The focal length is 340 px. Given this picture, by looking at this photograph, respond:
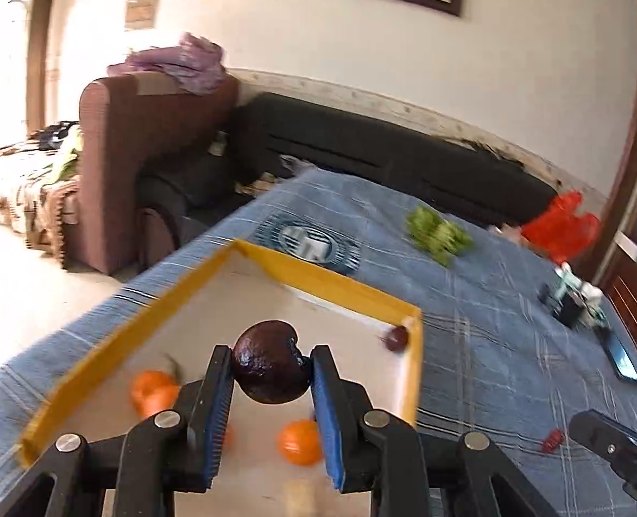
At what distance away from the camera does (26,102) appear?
182.4 centimetres

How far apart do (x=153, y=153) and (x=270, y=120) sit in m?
0.62

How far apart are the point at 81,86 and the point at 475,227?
2921 millimetres

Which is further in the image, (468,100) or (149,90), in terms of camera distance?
(468,100)

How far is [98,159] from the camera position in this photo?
1025 millimetres

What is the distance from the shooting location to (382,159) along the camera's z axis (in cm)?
153.3

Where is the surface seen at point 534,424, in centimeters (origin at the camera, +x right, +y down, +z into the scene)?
(24.9, 17.9, 28.2)

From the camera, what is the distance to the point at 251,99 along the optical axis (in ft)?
5.33

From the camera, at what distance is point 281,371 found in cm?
10.6

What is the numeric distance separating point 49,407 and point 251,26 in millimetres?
2047

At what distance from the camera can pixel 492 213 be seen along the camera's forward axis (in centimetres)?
149.0

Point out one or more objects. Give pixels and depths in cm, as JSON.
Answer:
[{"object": "yellow tray", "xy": [414, 374], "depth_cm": 26.7}, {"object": "dark fruit", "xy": [271, 368], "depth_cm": 10.5}]

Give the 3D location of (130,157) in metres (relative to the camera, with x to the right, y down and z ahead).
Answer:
(-0.738, -0.414, 1.136)

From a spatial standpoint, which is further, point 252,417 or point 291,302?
point 291,302

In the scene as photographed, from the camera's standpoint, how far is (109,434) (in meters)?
0.17

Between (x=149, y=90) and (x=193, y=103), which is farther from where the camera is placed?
(x=193, y=103)

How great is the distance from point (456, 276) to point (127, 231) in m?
1.34

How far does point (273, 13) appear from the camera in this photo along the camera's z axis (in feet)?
4.96
